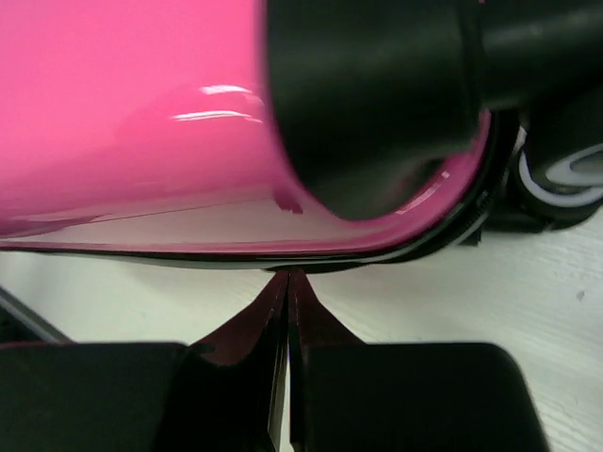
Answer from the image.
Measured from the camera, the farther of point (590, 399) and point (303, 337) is point (590, 399).
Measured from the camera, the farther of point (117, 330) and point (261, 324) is point (117, 330).
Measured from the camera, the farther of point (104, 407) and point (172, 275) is point (172, 275).
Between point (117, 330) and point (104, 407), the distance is 431mm.
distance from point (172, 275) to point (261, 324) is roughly 316mm
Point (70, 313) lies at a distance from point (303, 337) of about 463mm.
